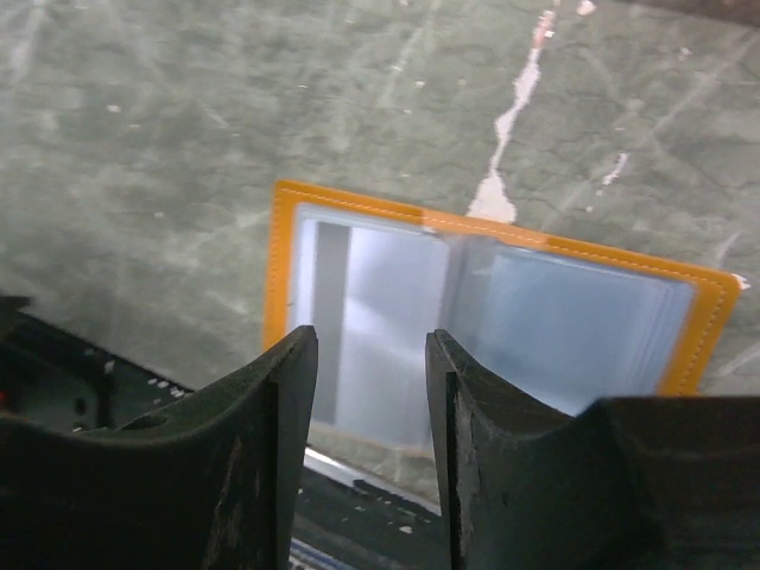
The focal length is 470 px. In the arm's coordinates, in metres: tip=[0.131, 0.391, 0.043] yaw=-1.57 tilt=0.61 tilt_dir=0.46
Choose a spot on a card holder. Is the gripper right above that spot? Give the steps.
Card holder: at (578, 321)
Spot straight below the gripper: (399, 308)
Gap right in the picture ~ 0.062 m
Gap up in the picture ~ 0.003 m
Picture right, in the arm's axes = (cos(yaw), sin(yaw)) = (cos(-1.57), sin(-1.57)) = (0.001, -1.000)
Picture up, in the arm's axes = (-sin(yaw), cos(yaw)) = (1.000, 0.001)
Move = gap right * picture right + gap up * picture up = 0.062 * (0.001, -1.000) + 0.003 * (1.000, 0.001) = (0.003, -0.062) m
Target = tip + move = (0.131, 0.391) + (0.003, -0.062) = (0.134, 0.329) m
Length of the move = sqrt(0.003**2 + (-0.062)**2) = 0.062 m
Lined up (within 0.02 m)? 0.062 >= 0.02, so no
